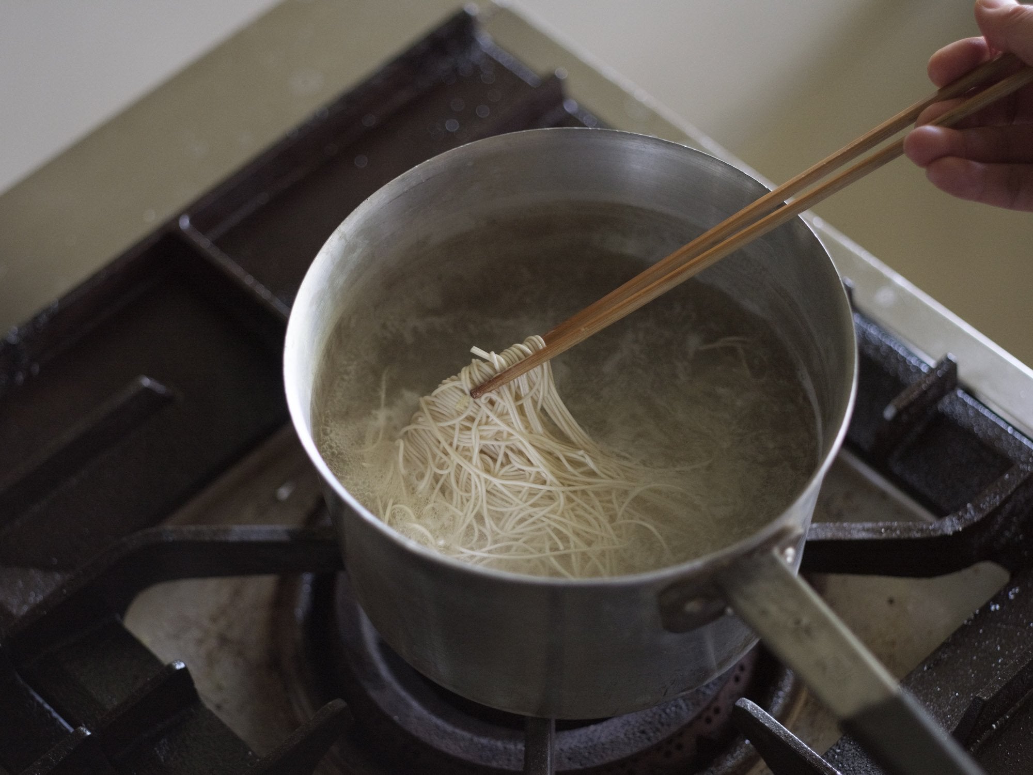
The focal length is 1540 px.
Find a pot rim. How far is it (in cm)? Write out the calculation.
Pixel: (494, 573)
Endpoints: (303, 280), (795, 520)
Apparent size = √((795 - 303)² + (520 - 280)²) = 547 px
Real size ≈ 16.4 cm
Depth = focal length · real size / apparent size = 1540 · 16.4 / 547 = 46.2 cm
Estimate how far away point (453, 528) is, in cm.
56.1
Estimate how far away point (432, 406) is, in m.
0.585
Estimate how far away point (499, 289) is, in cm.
62.3
